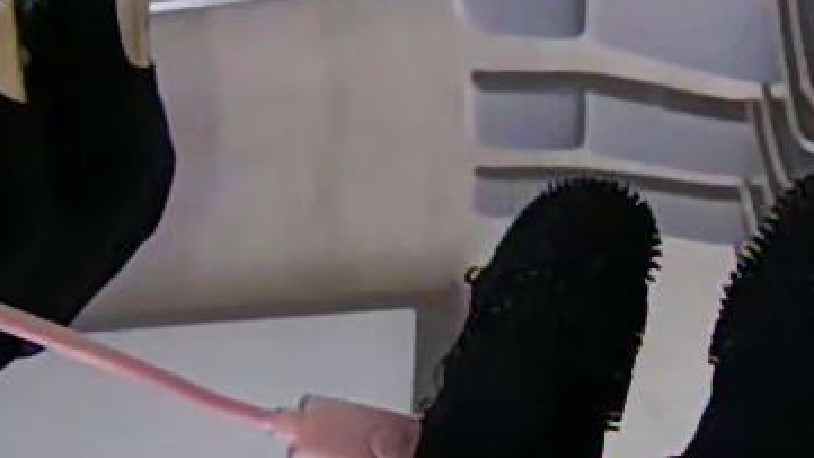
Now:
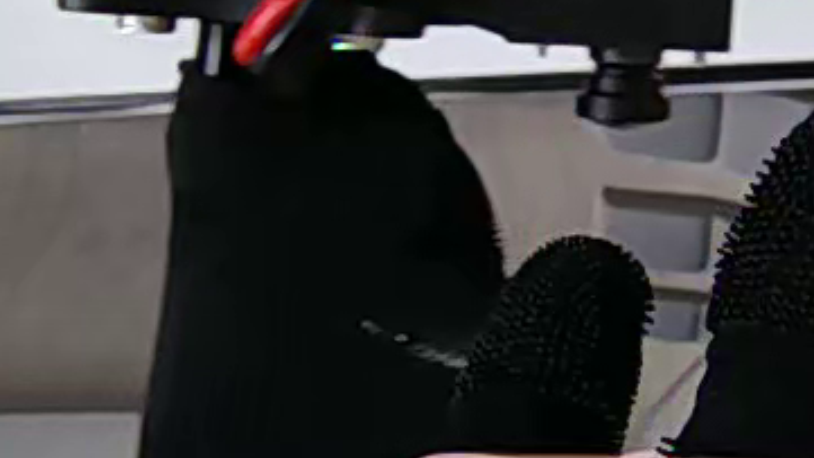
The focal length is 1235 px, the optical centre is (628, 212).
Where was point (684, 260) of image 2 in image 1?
[556, 141]
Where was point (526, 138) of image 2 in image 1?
[389, 24]
